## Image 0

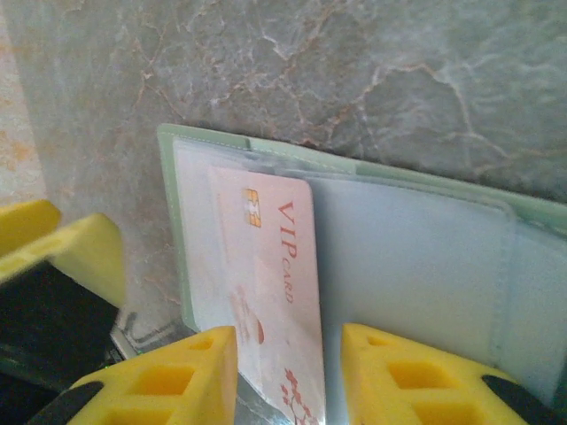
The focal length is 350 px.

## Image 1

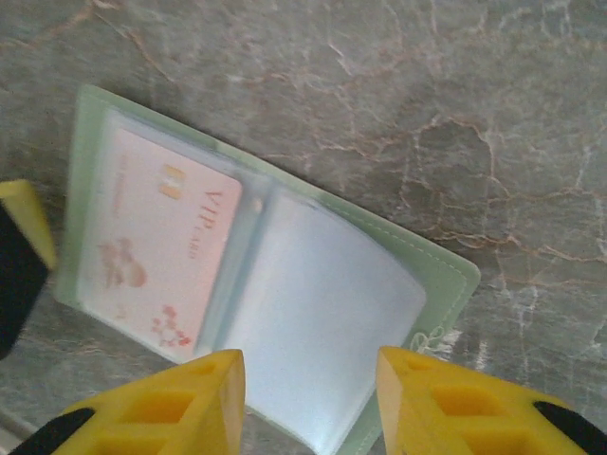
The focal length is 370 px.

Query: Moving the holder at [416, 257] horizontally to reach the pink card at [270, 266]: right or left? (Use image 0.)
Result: Left
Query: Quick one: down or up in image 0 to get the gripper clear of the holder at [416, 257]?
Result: Down
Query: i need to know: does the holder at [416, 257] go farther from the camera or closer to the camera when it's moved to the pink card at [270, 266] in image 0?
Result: Farther
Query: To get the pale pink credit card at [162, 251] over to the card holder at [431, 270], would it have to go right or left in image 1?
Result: Right
